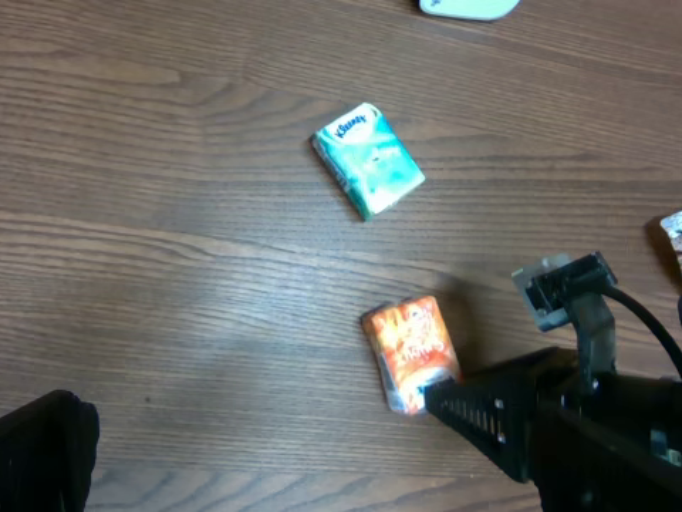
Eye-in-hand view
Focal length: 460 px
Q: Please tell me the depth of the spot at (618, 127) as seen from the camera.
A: 44.8 cm
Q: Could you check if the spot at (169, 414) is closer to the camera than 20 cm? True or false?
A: false
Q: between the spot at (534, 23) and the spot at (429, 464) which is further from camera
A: the spot at (534, 23)
